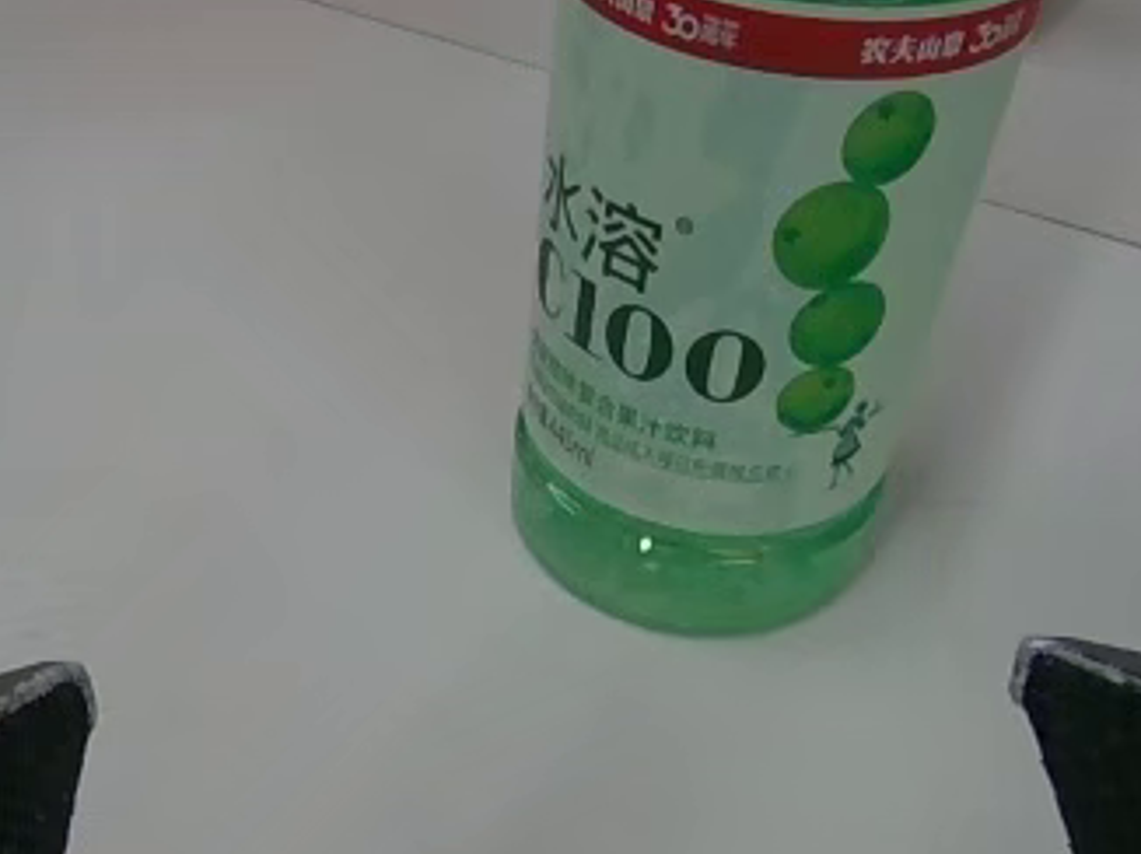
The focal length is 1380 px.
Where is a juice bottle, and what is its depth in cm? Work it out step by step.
Pixel: (792, 222)
Edges: (543, 170), (972, 206)
Size in the image = √((972 − 543)² + (206 − 170)²) = 431 px
Physical size ≈ 5.7 cm
Depth = focal length × physical size / size in the image = 1380 × 5.7 / 431 = 18.3 cm
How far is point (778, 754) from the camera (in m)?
0.206
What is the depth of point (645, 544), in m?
0.213
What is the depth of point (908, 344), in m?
0.188
